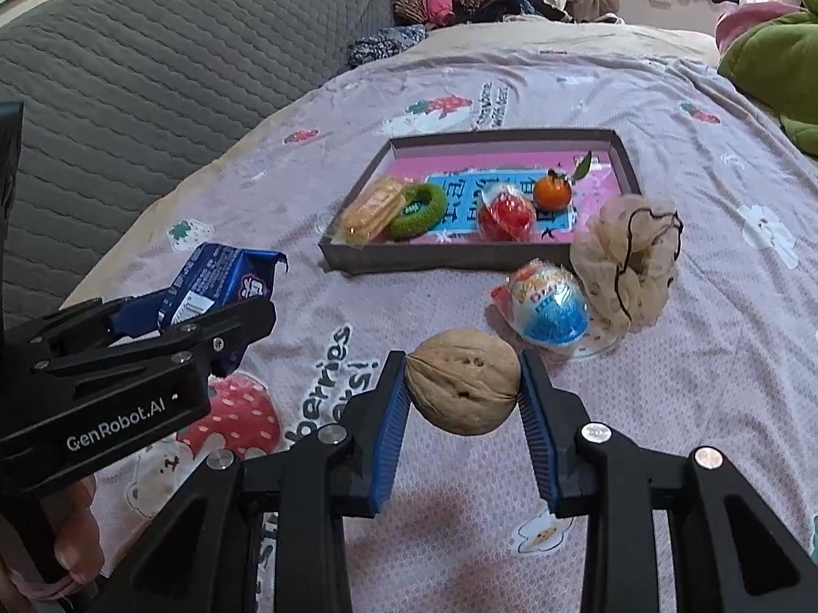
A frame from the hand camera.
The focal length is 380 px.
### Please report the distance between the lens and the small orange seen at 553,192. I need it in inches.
14.1 in.

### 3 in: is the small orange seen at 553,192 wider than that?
No.

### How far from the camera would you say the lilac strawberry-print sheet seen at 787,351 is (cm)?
20.0 cm.

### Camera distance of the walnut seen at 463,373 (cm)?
10.1 cm.

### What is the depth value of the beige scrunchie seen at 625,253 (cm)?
23.5 cm.

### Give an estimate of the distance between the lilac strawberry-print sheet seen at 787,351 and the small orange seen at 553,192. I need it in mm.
256 mm.

